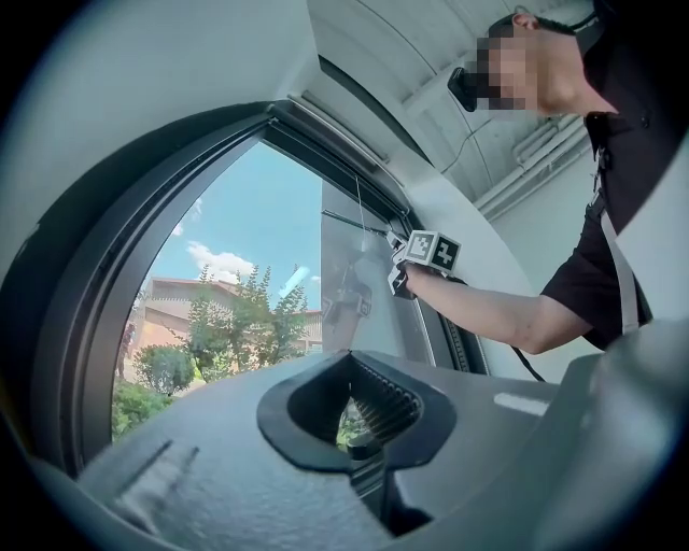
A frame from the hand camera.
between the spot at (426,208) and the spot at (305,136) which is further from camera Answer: The spot at (426,208).
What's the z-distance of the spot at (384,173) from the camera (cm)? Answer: Approx. 102.1 centimeters.
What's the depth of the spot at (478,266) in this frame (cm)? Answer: Approx. 46.9 centimeters.
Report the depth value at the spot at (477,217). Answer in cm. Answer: Approx. 50.2 centimeters.
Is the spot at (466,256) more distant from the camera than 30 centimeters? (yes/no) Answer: Yes.
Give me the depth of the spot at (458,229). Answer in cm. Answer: Approx. 56.0 centimeters.
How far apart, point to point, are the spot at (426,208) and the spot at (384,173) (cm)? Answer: Approx. 50.8 centimeters.
